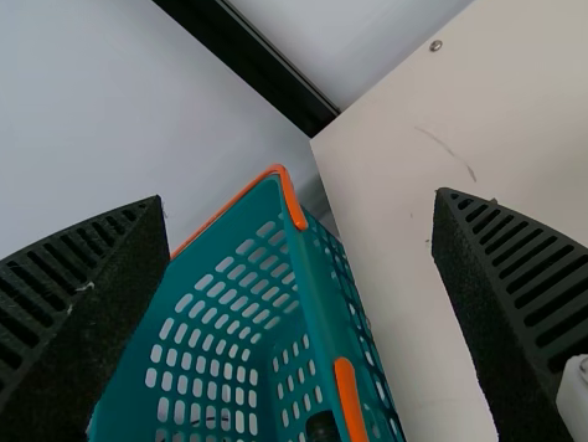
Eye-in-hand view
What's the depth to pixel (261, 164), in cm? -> Maybe 61.3 cm.
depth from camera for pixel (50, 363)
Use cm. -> I'd say 8.9 cm.
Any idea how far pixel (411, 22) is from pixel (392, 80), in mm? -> About 83 mm apart.
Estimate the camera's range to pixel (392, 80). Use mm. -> Roughly 479 mm from the viewpoint.
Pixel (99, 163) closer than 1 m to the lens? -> yes
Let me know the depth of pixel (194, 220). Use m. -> Depth: 0.657 m.
